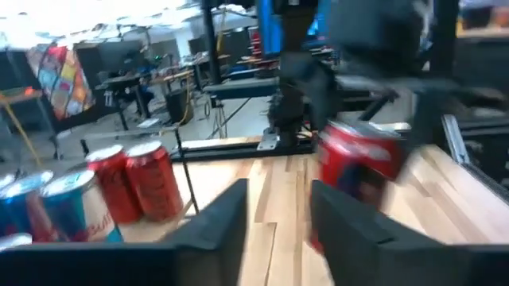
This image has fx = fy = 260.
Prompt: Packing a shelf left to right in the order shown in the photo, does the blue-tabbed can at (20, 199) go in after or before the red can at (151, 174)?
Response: Before

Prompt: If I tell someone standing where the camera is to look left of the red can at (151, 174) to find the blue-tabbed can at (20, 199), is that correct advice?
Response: Yes

